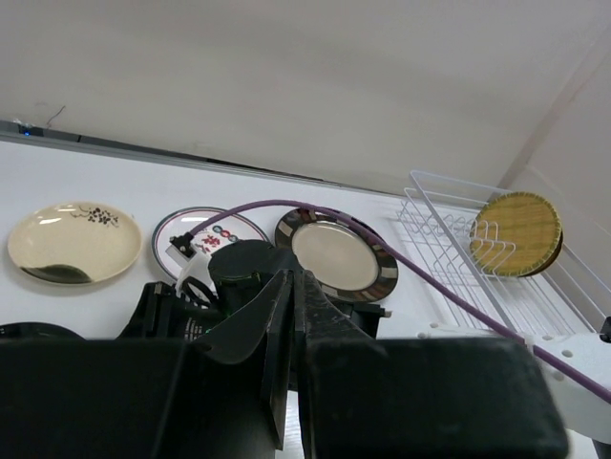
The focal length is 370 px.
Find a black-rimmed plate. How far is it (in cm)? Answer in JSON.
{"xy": [353, 268], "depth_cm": 63.7}
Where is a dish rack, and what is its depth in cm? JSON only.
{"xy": [520, 301], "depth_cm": 74.8}
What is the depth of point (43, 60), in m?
0.571
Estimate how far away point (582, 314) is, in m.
0.797
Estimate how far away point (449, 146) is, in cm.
88.8
